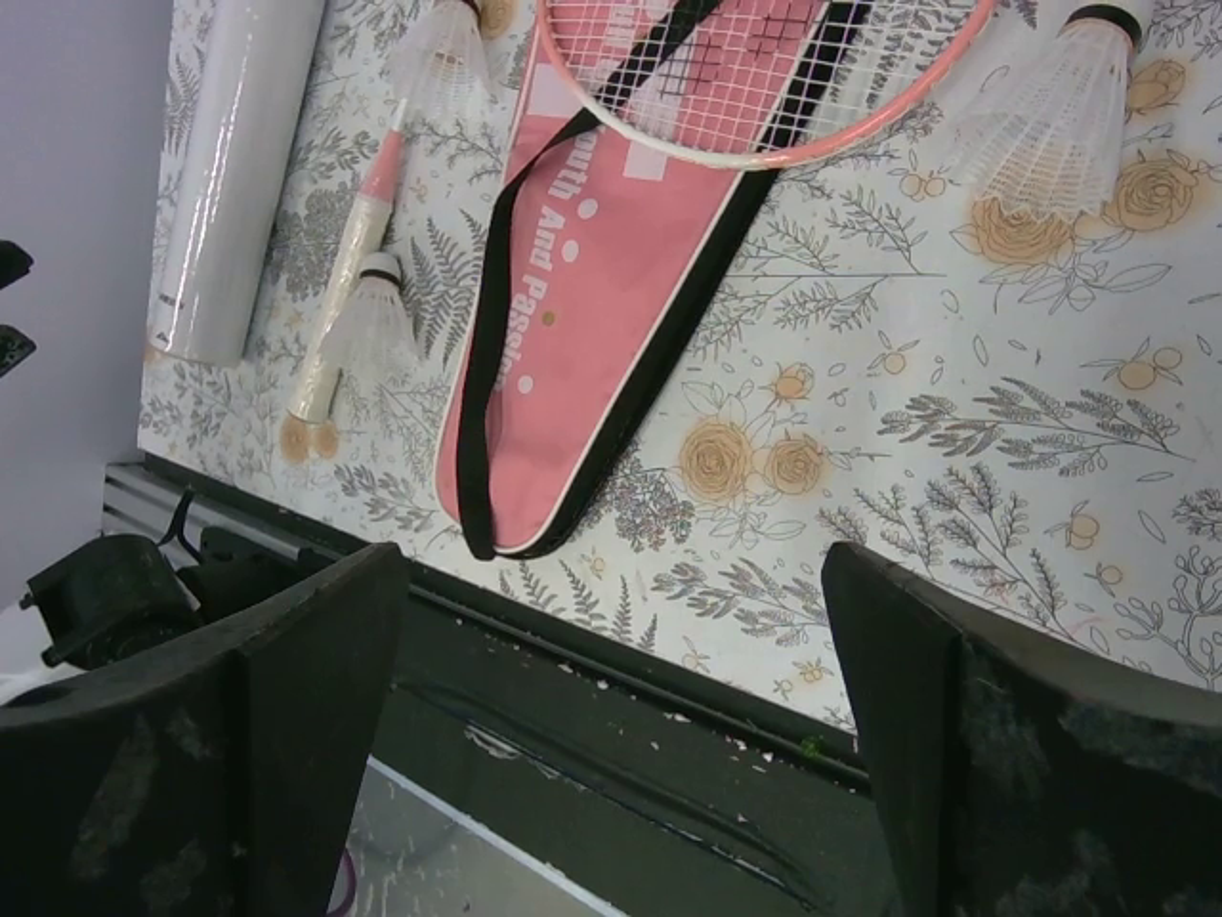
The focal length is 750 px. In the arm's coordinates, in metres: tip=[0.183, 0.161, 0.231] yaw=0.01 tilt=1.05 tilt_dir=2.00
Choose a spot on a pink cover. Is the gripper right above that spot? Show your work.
Pink cover: pixel (600, 272)
Going straight down, the gripper lands at: (903, 526)
Gap right in the image ≈ -0.144 m
Gap up in the image ≈ 0.132 m
Image right, in the arm's axes = (cos(yaw), sin(yaw)) = (cos(0.01), sin(0.01)) = (1.000, 0.010)
Image up, in the arm's axes = (-sin(yaw), cos(yaw)) = (-0.010, 1.000)
Move = gap right * image right + gap up * image up = -0.144 * (1.000, 0.010) + 0.132 * (-0.010, 1.000) = (-0.145, 0.131) m
Target = tip + move = (0.183, 0.161) + (-0.145, 0.131) = (0.038, 0.292) m
Length of the move = sqrt((-0.145)^2 + 0.131^2) = 0.195 m
Lined up (within 0.02 m)? 0.195 >= 0.02, so no
